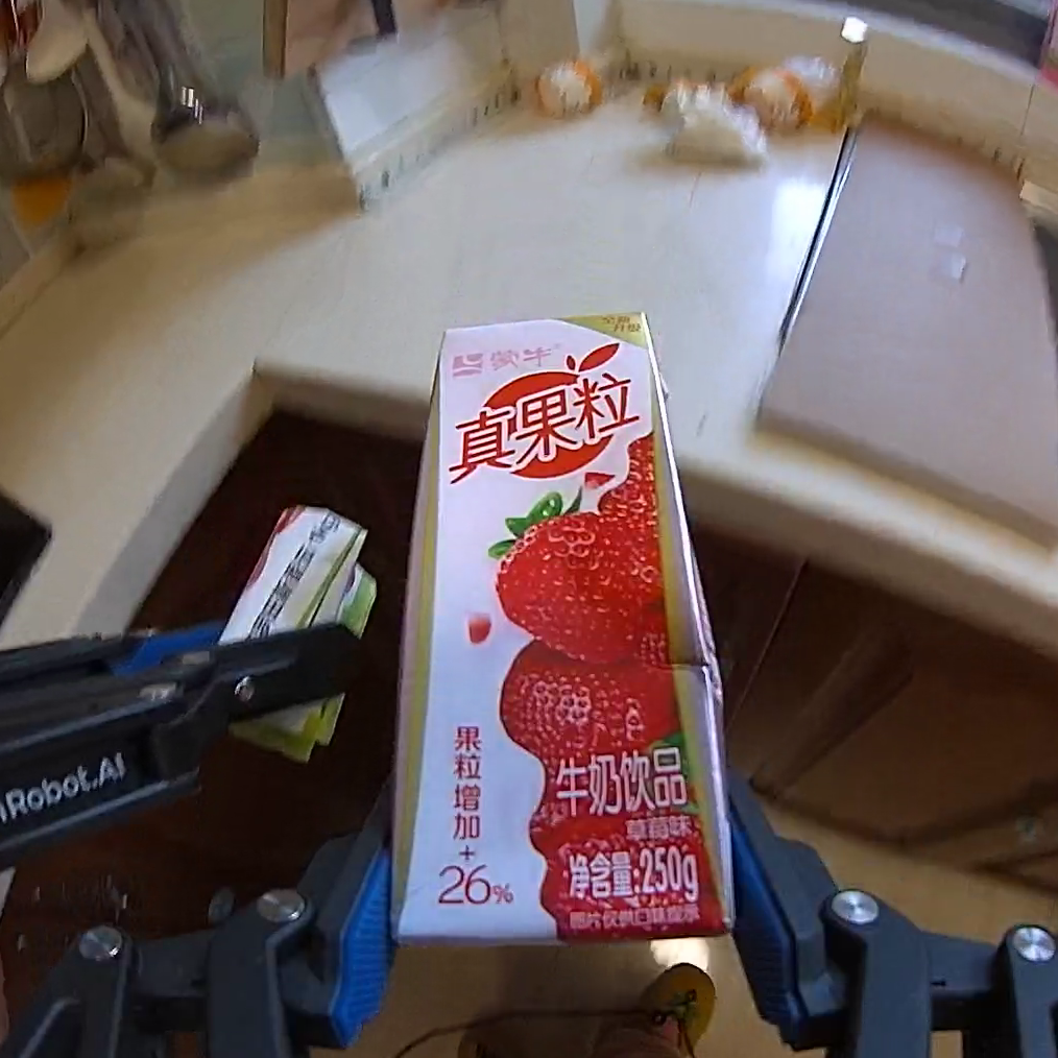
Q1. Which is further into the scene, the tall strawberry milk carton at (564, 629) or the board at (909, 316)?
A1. board

